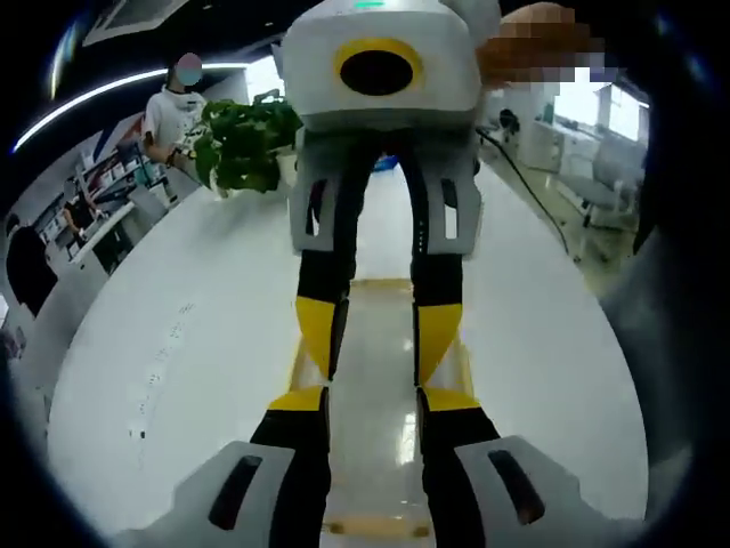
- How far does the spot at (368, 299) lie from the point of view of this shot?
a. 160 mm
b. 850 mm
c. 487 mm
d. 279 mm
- d.
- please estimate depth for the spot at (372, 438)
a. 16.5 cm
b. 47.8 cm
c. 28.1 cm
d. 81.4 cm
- a.
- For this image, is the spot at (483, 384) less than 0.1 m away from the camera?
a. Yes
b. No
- b.
